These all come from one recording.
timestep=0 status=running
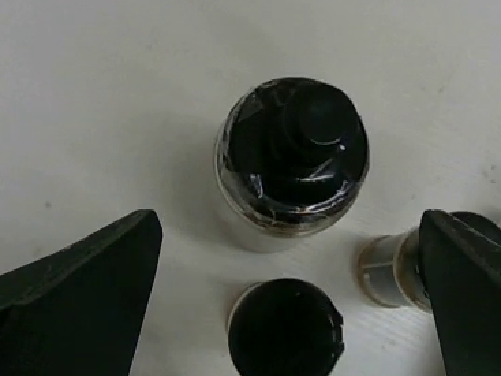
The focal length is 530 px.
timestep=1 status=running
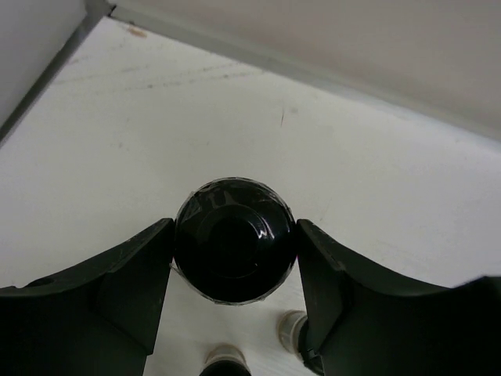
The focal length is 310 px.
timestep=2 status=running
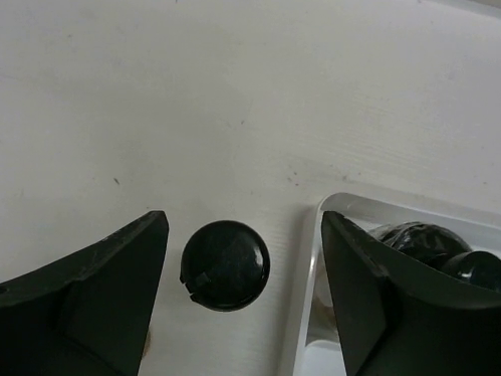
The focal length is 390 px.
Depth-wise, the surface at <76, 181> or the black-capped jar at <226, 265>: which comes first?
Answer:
black-capped jar at <226, 265>
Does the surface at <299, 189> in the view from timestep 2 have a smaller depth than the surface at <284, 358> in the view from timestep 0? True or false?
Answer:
False.
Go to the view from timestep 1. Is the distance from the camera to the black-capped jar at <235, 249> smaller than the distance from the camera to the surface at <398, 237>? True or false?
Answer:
True.
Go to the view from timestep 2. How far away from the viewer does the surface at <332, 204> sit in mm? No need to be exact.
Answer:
272
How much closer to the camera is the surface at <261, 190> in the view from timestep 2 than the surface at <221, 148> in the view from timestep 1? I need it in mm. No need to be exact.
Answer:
67
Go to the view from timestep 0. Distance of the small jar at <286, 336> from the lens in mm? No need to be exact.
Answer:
188
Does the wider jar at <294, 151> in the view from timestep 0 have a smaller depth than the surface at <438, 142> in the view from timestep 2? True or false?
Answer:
True.
